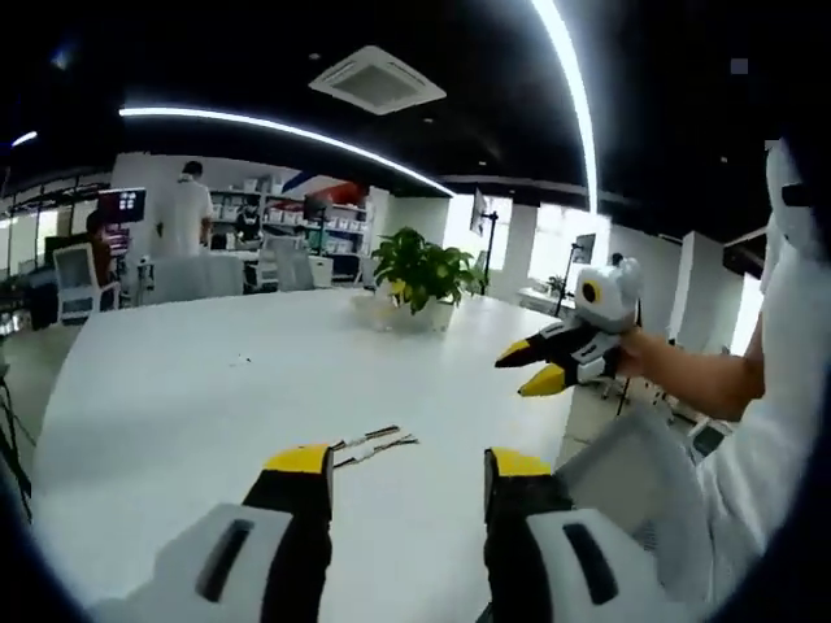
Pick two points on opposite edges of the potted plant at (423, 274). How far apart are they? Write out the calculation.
Actual size ≈ 32.7 cm
Opposite edges: (379, 247), (461, 298)
Size in the image = √((461 − 379)² + (298 − 247)²) = 97 px
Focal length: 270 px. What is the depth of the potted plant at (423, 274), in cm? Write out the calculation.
Distance from the camera = focal length × actual size ÷ size in the image = 270 × 32.7 ÷ 97 = 91.0 cm
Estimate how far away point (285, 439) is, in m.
0.334
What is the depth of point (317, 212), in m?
3.892
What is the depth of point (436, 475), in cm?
32.7
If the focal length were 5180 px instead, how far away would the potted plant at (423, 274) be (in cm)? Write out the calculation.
Distance from the camera = focal length × actual size ÷ size in the image = 5180 × 32.7 ÷ 97 = 1746.2 cm
